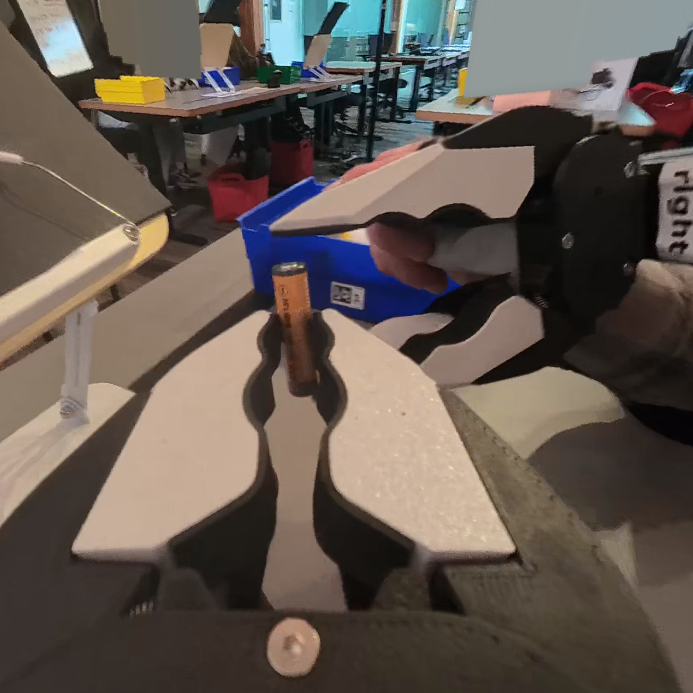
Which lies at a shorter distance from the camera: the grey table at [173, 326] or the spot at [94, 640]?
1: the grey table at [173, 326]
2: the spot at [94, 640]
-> 2
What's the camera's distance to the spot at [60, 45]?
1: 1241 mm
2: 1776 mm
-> 1
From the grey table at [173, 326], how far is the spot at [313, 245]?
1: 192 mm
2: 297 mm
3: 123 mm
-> 1
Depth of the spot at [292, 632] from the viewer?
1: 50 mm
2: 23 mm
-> 1
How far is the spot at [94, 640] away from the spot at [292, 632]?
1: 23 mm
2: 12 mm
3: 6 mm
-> 1
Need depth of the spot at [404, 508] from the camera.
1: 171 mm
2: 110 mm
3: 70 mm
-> 3
